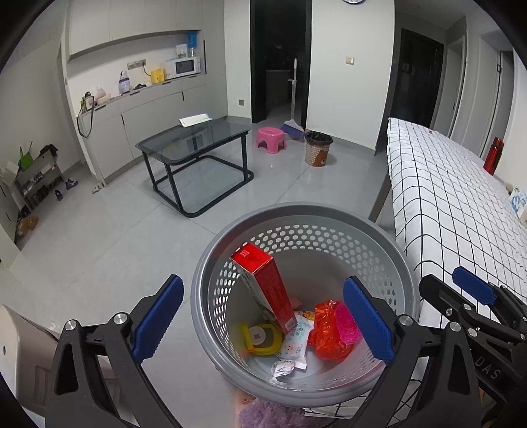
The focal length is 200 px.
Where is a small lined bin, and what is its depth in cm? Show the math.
Position in the image: (318, 148)
Edges: (305, 145), (328, 153)
Size in pixels = √((328 − 305)² + (153 − 145)²) = 24 px
True size ≈ 21.2 cm
Depth = focal length × true size / size in pixels = 200 × 21.2 / 24 = 176.7 cm
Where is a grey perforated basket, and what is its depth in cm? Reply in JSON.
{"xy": [306, 211], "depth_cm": 30.2}
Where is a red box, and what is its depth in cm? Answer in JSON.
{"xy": [267, 280], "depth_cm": 25.6}
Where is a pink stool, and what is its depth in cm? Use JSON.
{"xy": [270, 137], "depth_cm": 188.4}
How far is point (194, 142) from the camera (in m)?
1.206
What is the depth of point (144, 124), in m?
1.750
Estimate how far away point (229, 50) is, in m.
2.059
